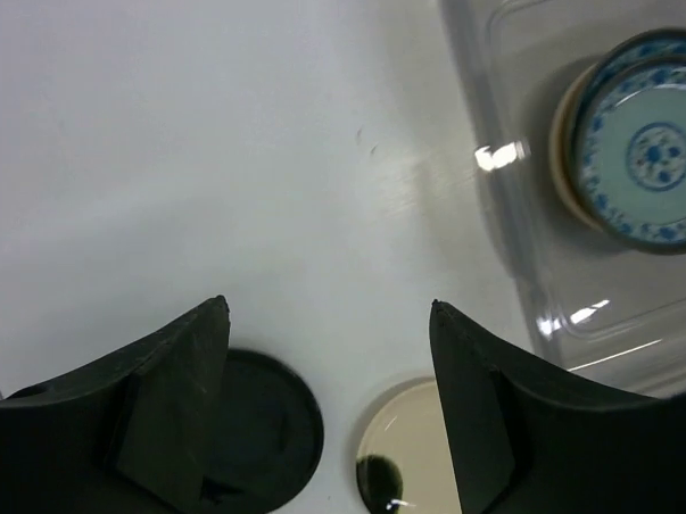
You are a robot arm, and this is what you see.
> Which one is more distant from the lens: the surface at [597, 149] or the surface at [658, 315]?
surface at [658, 315]
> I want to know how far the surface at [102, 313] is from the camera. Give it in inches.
14.3
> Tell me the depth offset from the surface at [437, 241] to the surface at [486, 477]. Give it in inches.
-11.1
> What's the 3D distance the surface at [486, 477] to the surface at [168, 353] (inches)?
2.8
